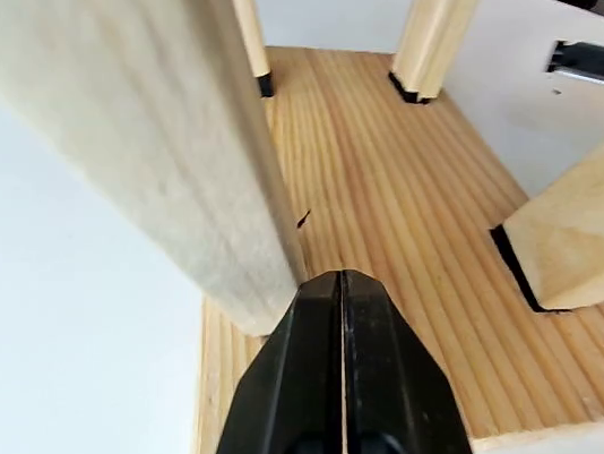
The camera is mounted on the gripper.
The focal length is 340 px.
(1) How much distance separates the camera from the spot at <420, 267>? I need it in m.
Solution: 0.133
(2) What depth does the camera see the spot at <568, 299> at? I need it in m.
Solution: 0.115
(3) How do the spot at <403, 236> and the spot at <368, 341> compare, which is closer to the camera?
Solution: spot at <368, 341>
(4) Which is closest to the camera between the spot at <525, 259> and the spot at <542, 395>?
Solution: spot at <542, 395>
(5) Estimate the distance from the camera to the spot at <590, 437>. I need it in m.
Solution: 0.102
